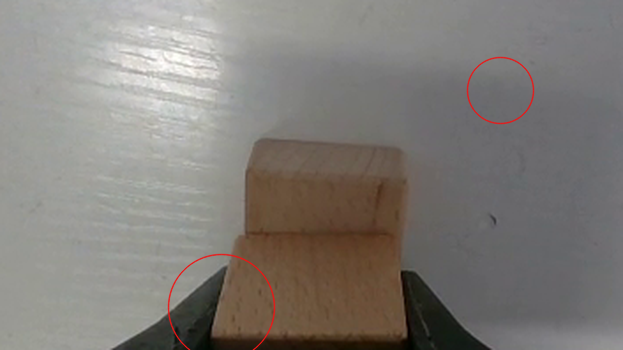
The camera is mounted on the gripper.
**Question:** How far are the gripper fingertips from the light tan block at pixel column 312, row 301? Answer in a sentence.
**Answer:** The straight-line distance between the gripper tips and the light tan block at pixel column 312, row 301 is 34 mm.

